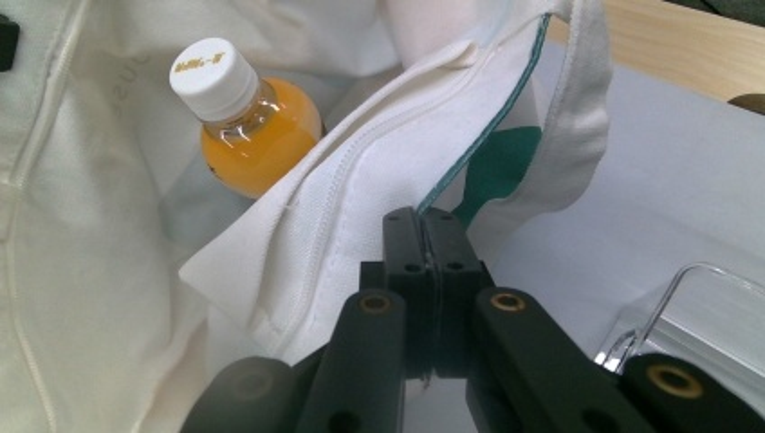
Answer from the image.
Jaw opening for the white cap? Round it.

1 in

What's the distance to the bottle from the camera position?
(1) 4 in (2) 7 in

2

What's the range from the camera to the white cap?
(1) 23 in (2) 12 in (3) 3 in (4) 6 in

4

